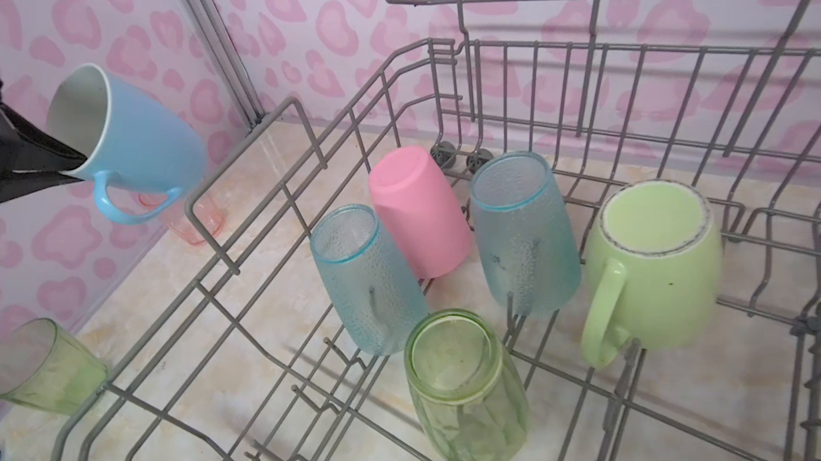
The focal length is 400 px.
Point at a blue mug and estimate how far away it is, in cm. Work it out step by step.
Pixel: (148, 148)
Opposite edges: (83, 180), (159, 103)
Size in the image = sqrt((159 - 83)**2 + (180 - 103)**2) = 108 px
Actual size ~ 8.4 cm
Depth = focal length * actual size / size in the image = 400 * 8.4 / 108 = 31.1 cm
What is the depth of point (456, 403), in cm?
24.0
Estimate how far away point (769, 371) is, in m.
0.31
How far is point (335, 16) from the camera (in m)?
0.56
